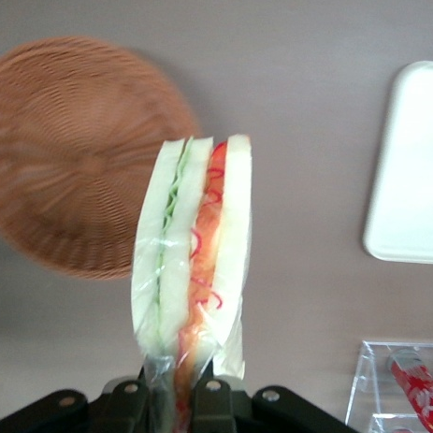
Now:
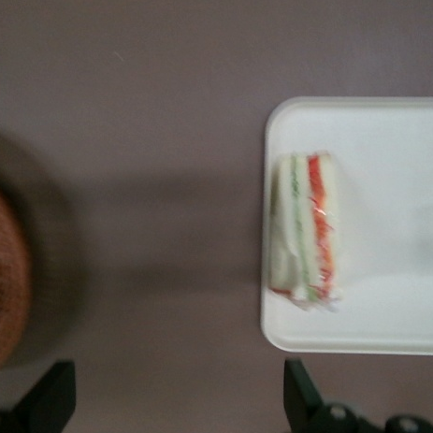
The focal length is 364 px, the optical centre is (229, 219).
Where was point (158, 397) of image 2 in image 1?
[272, 295]
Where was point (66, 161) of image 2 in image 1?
[232, 96]
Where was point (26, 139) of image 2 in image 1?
[201, 75]
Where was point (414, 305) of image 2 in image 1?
out of view
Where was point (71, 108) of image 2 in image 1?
[243, 52]
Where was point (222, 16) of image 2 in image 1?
out of view
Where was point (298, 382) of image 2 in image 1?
on the gripper
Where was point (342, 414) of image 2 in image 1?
on the gripper
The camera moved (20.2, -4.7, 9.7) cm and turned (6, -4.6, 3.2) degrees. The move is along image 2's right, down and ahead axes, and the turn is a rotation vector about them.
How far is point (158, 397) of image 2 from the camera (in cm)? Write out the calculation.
In image 1: (272, 295)
Lens distortion: small
Without the rotation = (272, 295) rotated by (-6, 4.6, -3.2) degrees = (309, 334)
Disparity in x = 309 - 158 = 151 px
Pixels from centre = 309 - 229 = 80 px
Depth = (focal length · move right - pixels from centre · move ahead) / disparity = (364 · 20.2 - 80 · 9.7) / 151 = (7352.8 - 776) / 151 = 6576.8 / 151 = 43.6 cm
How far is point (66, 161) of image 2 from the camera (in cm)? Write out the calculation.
In image 1: (232, 96)
Lens distortion: small
Without the rotation = (232, 96) rotated by (-6, 4.6, -3.2) degrees = (255, 136)
Disparity in x = 255 - 66 = 189 px
Pixels from centre = 255 - 229 = 26 px
Depth = (focal length · move right - pixels from centre · move ahead) / disparity = (364 · 20.2 - 26 · 9.7) / 189 = (7352.8 - 252.2) / 189 = 7100.6 / 189 = 37.6 cm
